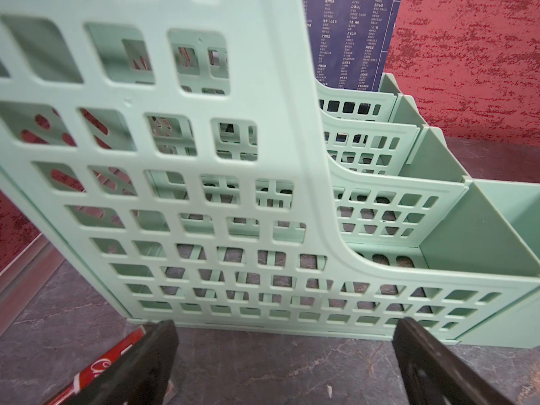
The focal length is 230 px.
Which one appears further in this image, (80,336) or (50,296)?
(50,296)

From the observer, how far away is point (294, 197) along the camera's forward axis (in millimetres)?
87

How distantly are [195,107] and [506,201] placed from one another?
24.0 centimetres

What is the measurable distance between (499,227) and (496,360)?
10.1cm

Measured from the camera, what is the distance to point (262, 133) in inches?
2.81

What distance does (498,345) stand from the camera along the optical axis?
164mm

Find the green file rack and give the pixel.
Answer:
(209, 196)

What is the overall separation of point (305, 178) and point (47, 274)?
24.9cm

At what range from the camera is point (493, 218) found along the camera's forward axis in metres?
0.14

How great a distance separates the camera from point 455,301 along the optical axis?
129 mm

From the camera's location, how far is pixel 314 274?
121 millimetres

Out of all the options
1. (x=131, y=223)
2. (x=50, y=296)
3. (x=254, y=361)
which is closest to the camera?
(x=131, y=223)

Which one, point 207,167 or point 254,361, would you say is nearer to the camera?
point 207,167

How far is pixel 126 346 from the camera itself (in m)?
0.16

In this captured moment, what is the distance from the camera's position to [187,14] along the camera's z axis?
0.177ft

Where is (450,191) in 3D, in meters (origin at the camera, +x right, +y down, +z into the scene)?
(0.139, -0.008, 0.165)

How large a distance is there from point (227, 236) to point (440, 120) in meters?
0.47

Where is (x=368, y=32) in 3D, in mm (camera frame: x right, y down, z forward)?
(124, -199, 276)
